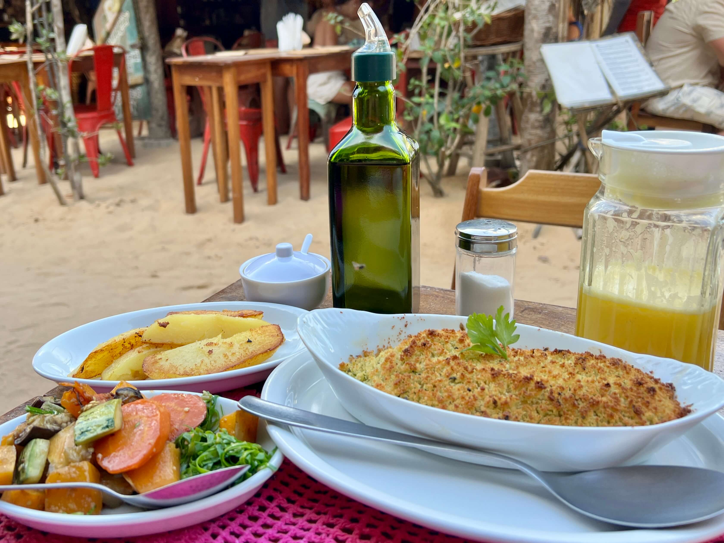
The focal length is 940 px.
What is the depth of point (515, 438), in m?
0.605
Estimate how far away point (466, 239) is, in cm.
80.5
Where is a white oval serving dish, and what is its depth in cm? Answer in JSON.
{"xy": [113, 326], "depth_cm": 86.1}
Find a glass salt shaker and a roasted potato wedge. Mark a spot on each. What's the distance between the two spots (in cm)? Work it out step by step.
Glass salt shaker: at (485, 266), depth ~ 83.5 cm
Roasted potato wedge: at (216, 355), depth ~ 75.2 cm
Offset across the image ~ 23.7 cm
Depth offset = 83.5 - 75.2 = 8.3 cm
Straight-line distance = sqrt(offset across the image**2 + depth offset**2) = sqrt(23.7**2 + 8.3**2) = 25.1 cm
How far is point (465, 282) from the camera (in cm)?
83.3
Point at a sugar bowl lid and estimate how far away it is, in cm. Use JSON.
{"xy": [284, 266], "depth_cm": 90.4}
